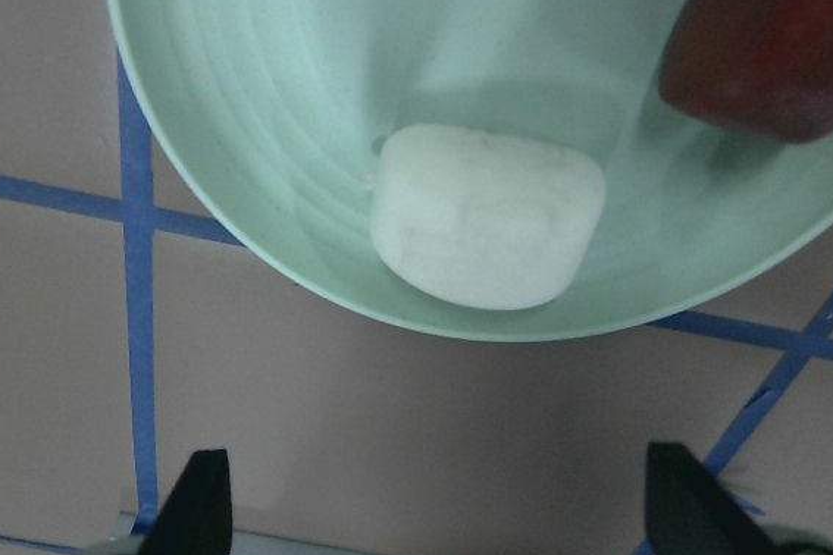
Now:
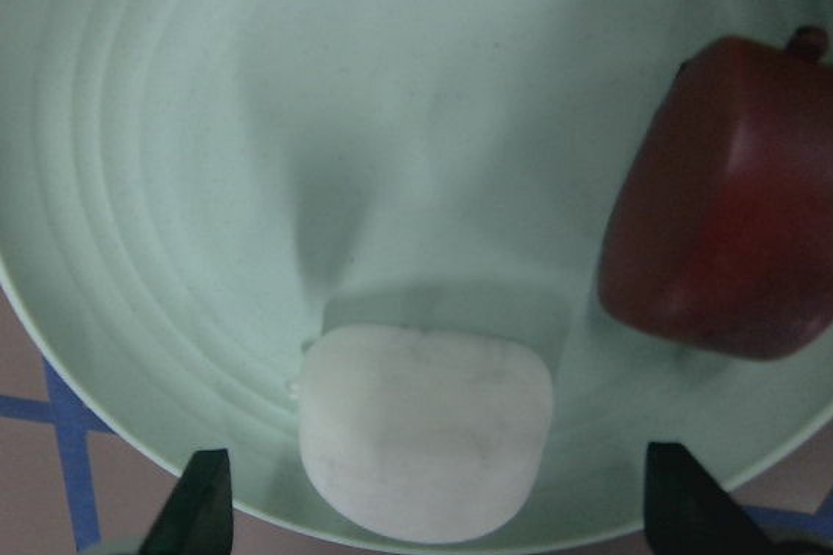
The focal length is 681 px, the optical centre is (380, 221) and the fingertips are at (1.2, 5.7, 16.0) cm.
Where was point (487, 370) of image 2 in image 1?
[550, 160]
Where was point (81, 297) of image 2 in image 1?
[182, 76]
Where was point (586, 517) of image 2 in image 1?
[614, 308]
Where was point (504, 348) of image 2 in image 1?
[562, 150]
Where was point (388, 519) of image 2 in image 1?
[458, 284]
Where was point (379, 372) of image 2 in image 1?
[456, 155]
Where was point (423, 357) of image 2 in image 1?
[494, 147]
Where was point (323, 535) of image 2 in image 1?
[382, 316]
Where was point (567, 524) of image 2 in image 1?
[598, 314]
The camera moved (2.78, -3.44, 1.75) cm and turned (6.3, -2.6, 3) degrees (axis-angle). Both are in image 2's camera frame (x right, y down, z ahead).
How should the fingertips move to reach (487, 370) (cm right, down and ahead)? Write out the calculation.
In image 1: (550, 160)
Lens distortion: small
With the camera's turn undone = (550, 160) rotated by (-6.3, 2.6, -3) degrees = (581, 225)
Parallax in y = 225 - 370 = -145 px
Pixels from centre = 225 - 221 = 4 px
Depth = (focal length * move down - pixels from centre * move ahead) / parallax = (681 * (-3.44) - 4 * 1.75) / (-145) = (-2342.64 - 7) / (-145) = -2349.64 / (-145) = 16.2 cm
Right of the camera = (x - centre x) * depth / focal length = (487 - 380) * 16.2 / 681 = 2.5 cm
Down from the camera = (y - centre y) * depth / focal length = (370 - 221) * 16.2 / 681 = 3.5 cm
Offset = (right, down, depth) - fingertips = (2.5, 3.5, 16.2) - (1.2, 5.7, 16.0) = (1.3, -2.2, 0.2) cm
Would closing now pinch that exact spot? no
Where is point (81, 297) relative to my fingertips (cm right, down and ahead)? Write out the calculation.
In image 1: (182, 76)
Lens distortion: small
With the camera's turn undone = (182, 76) rotated by (-6.3, 2.6, -3) degrees = (213, 163)
Parallax in y = 163 - 297 = -134 px
Pixels from centre = 163 - 221 = -58 px
Depth = (focal length * move down - pixels from centre * move ahead) / parallax = (681 * (-3.44) - (-58) * 1.75) / (-134) = (-2342.64 - (-101.5)) / (-134) = -2241.14 / (-134) = 16.7 cm
Right of the camera = (x - centre x) * depth / focal length = (81 - 380) * 16.7 / 681 = -7.3 cm
Down from the camera = (y - centre y) * depth / focal length = (297 - 221) * 16.7 / 681 = 1.9 cm
Offset = (right, down, depth) - fingertips = (-7.3, 1.9, 16.7) - (1.2, 5.7, 16.0) = (-8.5, -3.8, 0.7) cm
Would closing now pinch that exact spot? no
